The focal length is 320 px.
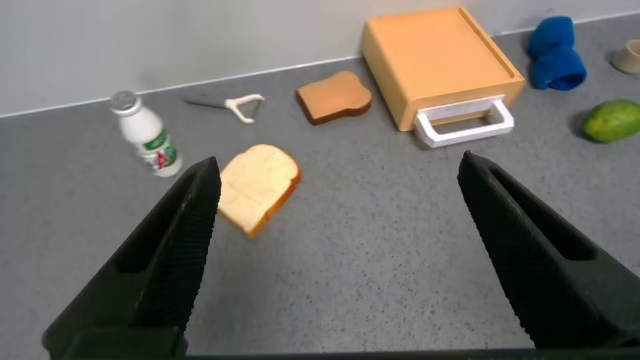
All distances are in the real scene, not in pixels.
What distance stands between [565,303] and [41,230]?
0.588m

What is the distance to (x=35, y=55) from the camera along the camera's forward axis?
19.70 inches

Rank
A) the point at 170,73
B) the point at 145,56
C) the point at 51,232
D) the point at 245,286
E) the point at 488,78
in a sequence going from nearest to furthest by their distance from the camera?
the point at 245,286, the point at 51,232, the point at 488,78, the point at 145,56, the point at 170,73

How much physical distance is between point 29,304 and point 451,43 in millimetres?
727

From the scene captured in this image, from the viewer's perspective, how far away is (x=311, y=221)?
461 millimetres

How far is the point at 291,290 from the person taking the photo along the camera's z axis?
411 millimetres

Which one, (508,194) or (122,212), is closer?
(508,194)

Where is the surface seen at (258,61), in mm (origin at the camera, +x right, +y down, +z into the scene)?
(-103, -219, 601)

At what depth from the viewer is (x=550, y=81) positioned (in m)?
0.581

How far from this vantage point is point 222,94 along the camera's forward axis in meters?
0.593

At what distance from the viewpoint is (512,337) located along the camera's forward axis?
0.382 meters

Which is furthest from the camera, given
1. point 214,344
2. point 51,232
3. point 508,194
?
point 51,232

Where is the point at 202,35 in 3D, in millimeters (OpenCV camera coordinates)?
(-186, -240, 538)

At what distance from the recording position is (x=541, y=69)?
58.6 centimetres

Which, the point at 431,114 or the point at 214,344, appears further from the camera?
the point at 431,114

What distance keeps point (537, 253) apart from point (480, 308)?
383mm

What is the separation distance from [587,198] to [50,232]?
2.569 ft

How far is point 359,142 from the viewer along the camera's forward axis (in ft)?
1.748

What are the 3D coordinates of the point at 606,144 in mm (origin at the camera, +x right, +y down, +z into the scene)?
(483, -57, 528)

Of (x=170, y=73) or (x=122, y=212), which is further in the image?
(x=170, y=73)

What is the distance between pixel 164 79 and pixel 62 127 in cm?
19.0

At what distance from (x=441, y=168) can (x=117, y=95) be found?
1.521ft

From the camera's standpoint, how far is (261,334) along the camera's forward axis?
0.385 m
